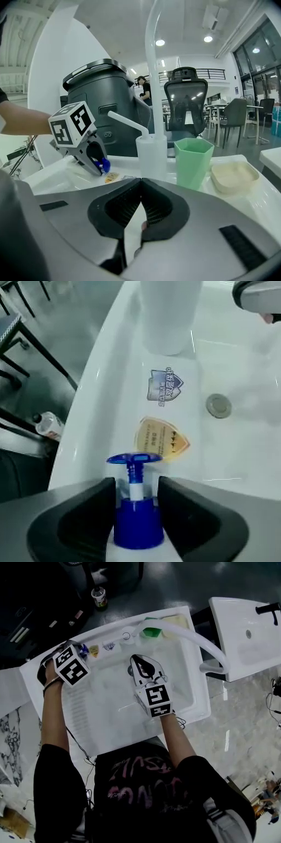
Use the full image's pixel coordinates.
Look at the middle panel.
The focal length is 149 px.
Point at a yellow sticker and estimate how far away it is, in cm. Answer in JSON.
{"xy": [162, 438], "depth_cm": 12.8}
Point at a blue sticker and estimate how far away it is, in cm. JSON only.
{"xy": [164, 387], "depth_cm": 14.6}
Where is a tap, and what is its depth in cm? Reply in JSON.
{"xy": [167, 292], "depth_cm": 10.1}
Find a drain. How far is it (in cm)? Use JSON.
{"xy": [219, 407], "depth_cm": 28.4}
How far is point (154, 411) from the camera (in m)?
0.138
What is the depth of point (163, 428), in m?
0.131
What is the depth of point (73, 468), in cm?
9.5
